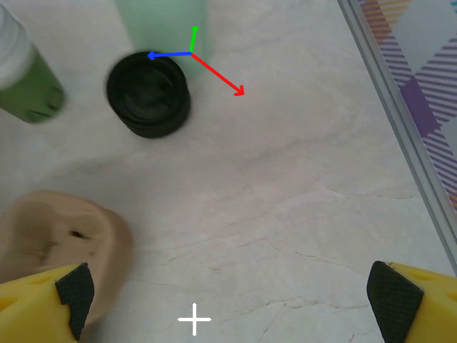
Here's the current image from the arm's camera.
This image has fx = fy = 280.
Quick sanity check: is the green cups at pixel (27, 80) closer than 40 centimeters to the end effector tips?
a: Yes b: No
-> a
